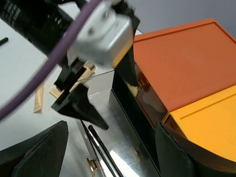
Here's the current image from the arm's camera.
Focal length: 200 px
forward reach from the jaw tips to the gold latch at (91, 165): 5.6 cm
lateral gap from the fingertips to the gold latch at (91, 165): left 4.4 cm
